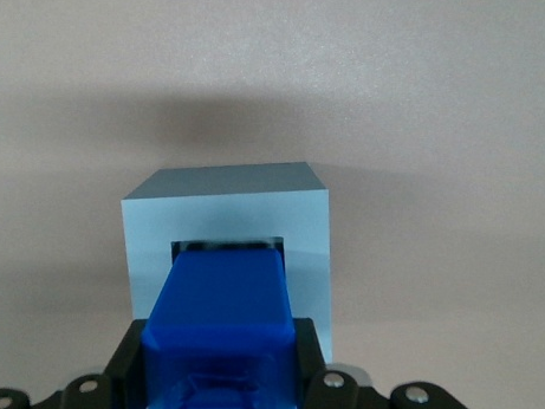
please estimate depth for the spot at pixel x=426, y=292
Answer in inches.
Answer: 11.7 in
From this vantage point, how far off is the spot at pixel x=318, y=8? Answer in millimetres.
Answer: 255 mm
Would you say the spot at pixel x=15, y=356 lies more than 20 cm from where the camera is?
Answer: yes
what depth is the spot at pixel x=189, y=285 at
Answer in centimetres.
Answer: 16.5 cm
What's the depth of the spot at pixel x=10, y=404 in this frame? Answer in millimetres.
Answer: 102 mm
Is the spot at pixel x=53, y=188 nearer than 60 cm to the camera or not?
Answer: yes
